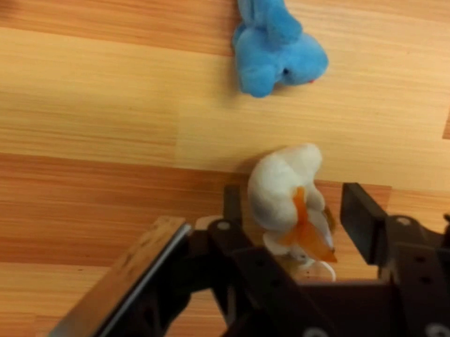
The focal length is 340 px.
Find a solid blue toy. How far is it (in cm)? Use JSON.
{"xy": [278, 51], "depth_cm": 15.1}
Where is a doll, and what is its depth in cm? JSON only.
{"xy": [274, 187], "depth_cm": 17.3}
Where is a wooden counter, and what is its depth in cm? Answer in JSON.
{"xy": [81, 126], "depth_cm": 18.7}
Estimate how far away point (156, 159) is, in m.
0.20
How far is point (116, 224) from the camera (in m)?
0.20
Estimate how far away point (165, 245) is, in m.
0.11
